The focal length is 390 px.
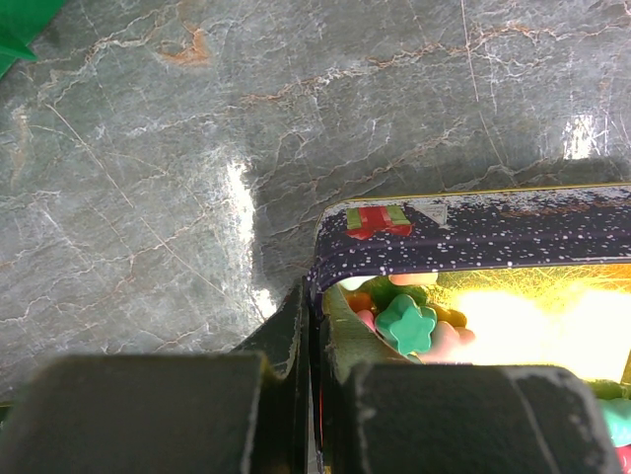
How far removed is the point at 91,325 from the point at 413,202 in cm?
15.0

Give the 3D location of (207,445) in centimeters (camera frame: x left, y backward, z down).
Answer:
(0.9, -2.9, 1.6)

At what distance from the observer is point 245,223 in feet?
0.54

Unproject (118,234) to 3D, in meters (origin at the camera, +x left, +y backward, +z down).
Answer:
(0.085, -0.162, -0.002)

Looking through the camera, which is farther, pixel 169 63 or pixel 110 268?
pixel 110 268

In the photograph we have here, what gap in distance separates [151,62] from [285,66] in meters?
0.05

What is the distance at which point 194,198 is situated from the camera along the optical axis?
16.0 centimetres

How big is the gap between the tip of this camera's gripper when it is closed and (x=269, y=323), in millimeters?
54

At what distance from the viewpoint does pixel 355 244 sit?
11.2cm

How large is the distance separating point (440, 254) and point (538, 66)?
0.336 ft

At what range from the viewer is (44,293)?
167 millimetres

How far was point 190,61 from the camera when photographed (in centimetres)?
14.5

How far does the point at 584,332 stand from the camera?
0.18 meters

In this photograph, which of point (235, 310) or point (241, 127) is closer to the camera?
point (241, 127)

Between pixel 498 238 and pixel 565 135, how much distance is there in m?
0.08

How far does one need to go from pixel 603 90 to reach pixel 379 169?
0.10 m

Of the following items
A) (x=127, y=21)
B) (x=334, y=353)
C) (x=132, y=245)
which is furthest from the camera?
(x=132, y=245)

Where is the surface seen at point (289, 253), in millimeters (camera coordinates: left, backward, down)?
(14, -169, 6)

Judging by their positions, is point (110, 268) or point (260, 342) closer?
point (260, 342)

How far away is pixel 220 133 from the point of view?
15.3 centimetres

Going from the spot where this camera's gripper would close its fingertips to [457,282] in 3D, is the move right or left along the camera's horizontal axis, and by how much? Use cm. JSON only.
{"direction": "right", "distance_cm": 6.3}

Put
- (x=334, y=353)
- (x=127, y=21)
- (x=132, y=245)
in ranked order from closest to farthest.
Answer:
(x=334, y=353) → (x=127, y=21) → (x=132, y=245)

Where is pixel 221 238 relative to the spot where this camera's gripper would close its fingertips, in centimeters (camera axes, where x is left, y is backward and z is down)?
(4.1, -1.6, -1.9)

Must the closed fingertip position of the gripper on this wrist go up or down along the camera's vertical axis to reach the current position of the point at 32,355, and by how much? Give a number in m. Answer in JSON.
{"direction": "down", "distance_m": 0.035}

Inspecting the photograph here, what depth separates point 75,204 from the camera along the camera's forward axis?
0.16 metres

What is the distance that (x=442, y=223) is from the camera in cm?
12.1

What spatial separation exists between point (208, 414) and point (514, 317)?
18.0 centimetres
